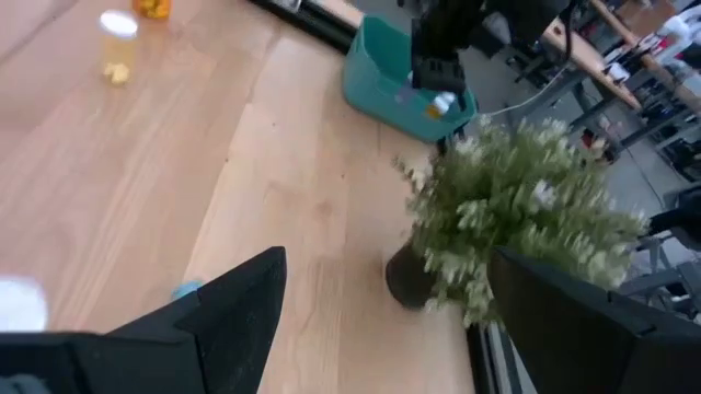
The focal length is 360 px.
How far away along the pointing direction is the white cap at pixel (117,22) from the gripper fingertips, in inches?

about 9.2 inches

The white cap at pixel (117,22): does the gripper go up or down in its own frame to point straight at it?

up

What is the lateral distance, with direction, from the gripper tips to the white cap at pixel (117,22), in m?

0.209 meters to the left

